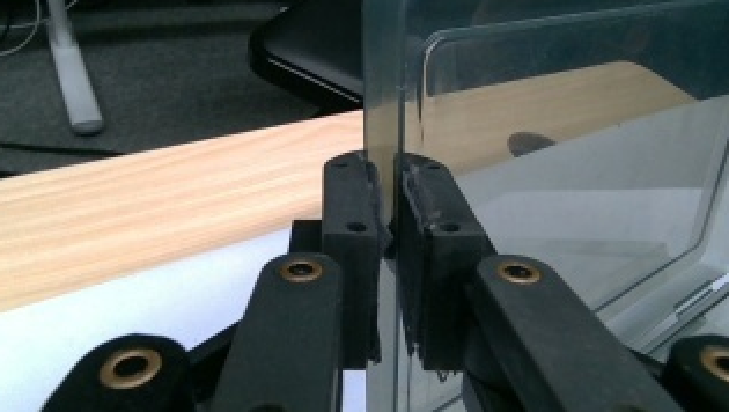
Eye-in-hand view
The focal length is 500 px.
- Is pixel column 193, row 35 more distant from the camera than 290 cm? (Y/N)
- N
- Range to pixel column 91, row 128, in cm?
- approximately 114.3 cm
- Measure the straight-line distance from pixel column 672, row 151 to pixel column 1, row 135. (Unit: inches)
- approximately 51.0 in
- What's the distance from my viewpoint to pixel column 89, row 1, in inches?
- approximately 61.5 in
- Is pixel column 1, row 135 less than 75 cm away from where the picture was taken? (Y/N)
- N
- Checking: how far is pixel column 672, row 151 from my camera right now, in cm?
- approximately 20.3 cm
